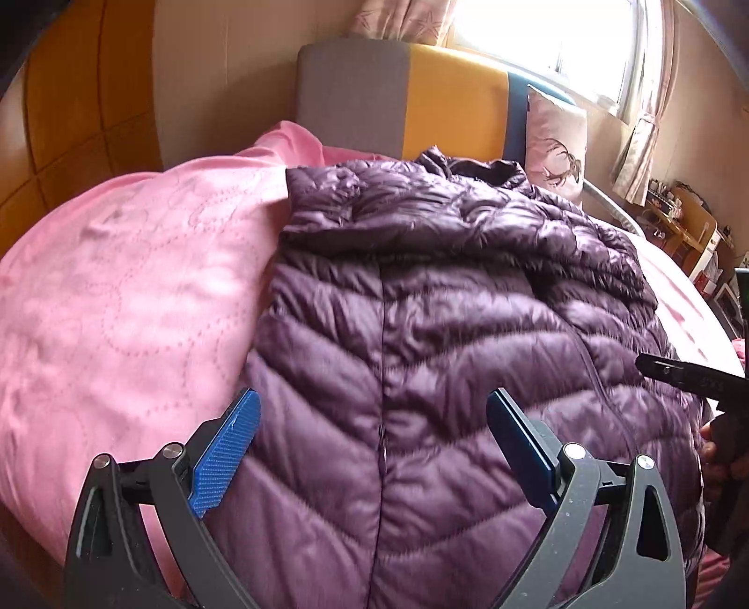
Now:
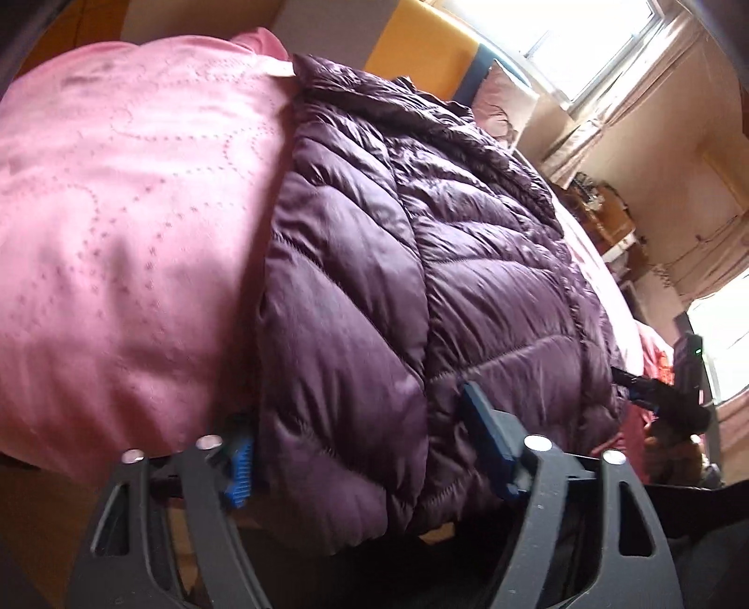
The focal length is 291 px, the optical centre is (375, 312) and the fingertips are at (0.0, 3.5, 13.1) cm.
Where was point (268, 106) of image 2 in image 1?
[250, 263]
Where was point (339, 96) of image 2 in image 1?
[318, 238]
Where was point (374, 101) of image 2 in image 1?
[364, 232]
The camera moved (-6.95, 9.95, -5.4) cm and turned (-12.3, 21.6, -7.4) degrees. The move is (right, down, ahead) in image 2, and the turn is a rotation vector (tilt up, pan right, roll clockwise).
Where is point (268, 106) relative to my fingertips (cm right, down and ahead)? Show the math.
In image 1: (250, 263)
Lens distortion: too large to triangulate
Estimated depth ~ 21.1 cm
Right of the camera ~ -10.3 cm
Down from the camera ~ -19.7 cm
Offset = (right, down, depth) - fingertips = (-10.3, -19.7, 21.1) - (0.0, 3.5, 13.1) = (-10.3, -23.2, 8.0) cm
Would the fingertips close on that exact spot? no
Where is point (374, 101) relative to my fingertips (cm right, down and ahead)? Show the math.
In image 1: (364, 232)
Lens distortion: large, but it mostly cancels out here
Corrected for the turn = (364, 232) rotated by (12.3, -21.6, 7.4) degrees = (258, 139)
Disparity in x = 258 - 374 = -116 px
Pixels from centre = 258 - 375 = -117 px
Depth = (focal length * move right - pixels from centre * move ahead) / disparity = (291 * (-6.95) - (-117) * (-5.4)) / (-116) = (-2022.45 - 631.8) / (-116) = -2654.25 / (-116) = 22.9 cm
Right of the camera ~ -0.1 cm
Down from the camera ~ -20.6 cm
Offset = (right, down, depth) - fingertips = (-0.1, -20.6, 22.9) - (0.0, 3.5, 13.1) = (-0.1, -24.1, 9.8) cm
Would the fingertips close on that exact spot? no
